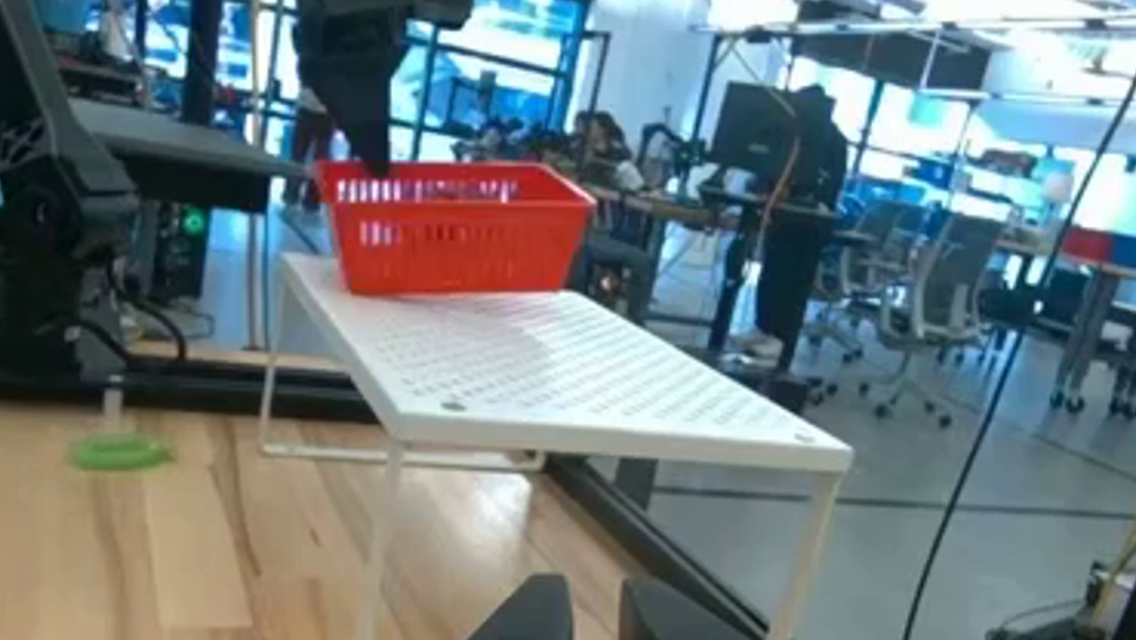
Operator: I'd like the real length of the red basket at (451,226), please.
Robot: 154 mm
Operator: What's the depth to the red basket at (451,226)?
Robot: 594 mm
